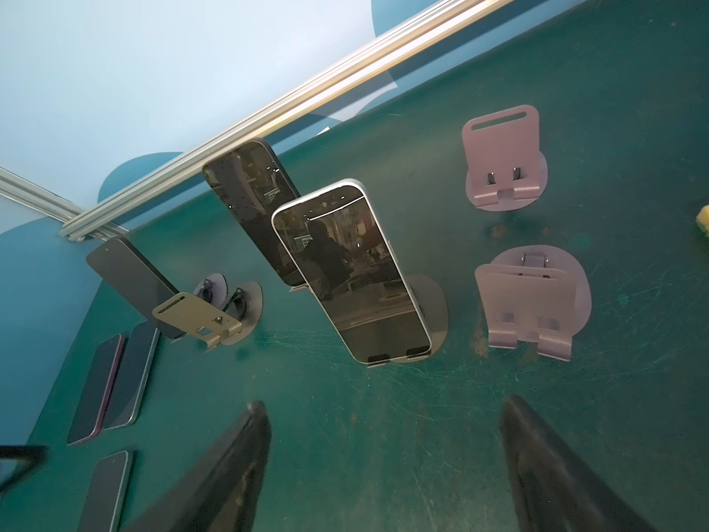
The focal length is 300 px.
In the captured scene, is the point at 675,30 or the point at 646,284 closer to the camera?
the point at 646,284

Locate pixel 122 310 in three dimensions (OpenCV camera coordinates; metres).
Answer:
(-0.441, 0.078, 0.623)

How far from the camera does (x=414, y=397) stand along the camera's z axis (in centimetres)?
27.3

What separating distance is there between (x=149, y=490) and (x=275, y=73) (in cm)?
54.6

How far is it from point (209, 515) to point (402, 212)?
0.32 m

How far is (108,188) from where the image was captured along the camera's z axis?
0.68 metres

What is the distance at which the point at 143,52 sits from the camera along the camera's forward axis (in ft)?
1.48

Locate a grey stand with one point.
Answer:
[430, 314]

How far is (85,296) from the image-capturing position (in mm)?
720

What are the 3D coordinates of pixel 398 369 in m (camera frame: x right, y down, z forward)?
(0.043, 0.092, 0.291)

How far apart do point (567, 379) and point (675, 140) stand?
0.22 m

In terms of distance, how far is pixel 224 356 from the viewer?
0.42m

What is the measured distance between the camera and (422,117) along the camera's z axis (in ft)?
1.36

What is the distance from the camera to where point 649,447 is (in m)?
0.18

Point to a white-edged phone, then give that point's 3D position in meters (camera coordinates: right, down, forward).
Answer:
(351, 271), at (-0.001, 0.003, 0.216)

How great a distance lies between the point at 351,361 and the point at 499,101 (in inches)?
13.51

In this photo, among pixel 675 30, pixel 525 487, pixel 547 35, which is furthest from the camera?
pixel 547 35

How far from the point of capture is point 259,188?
0.28 m

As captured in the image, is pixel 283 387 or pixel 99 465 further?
pixel 99 465
